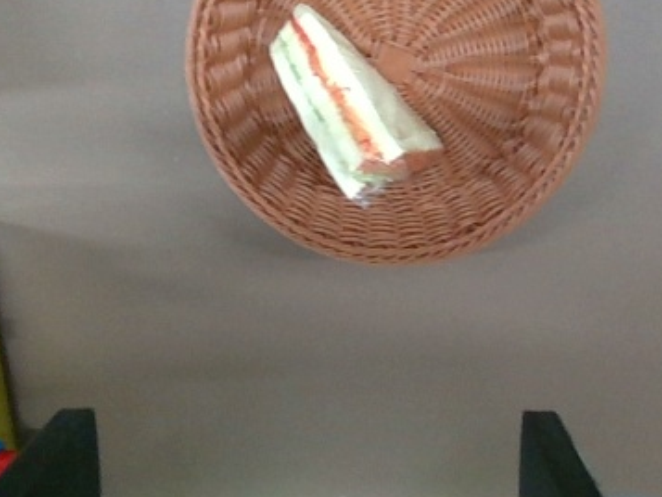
> Tell me which of the spot at pixel column 594, row 344 and the spot at pixel column 581, row 473 sits nearer to the lens.
spot at pixel column 581, row 473
> How far from the spot at pixel column 410, row 208 is the spot at pixel column 594, row 344? In millimetres, please. Leave out the unit.
214
> How far into the scene is the spot at pixel column 177, row 457, counting from the camera? In millimetres, please. Leave out the unit.
697
> If I'm looking through this camera, how far away is the spot at pixel column 127, row 379? In millimetres, please. Leave out the unit.
667
> Tell me how far into the scene the spot at pixel column 410, row 208 sits, measured from the camera. In millimetres, please. Leave out the unit.
567
> Find the real distance, not the image one, between the spot at pixel column 581, row 473 and the spot at pixel column 127, row 379. In millimetres, please. Leave out the unit.
596
> distance the spot at pixel column 177, row 457 and the spot at pixel column 28, row 117
In millimetres, please. Leave out the unit.
335
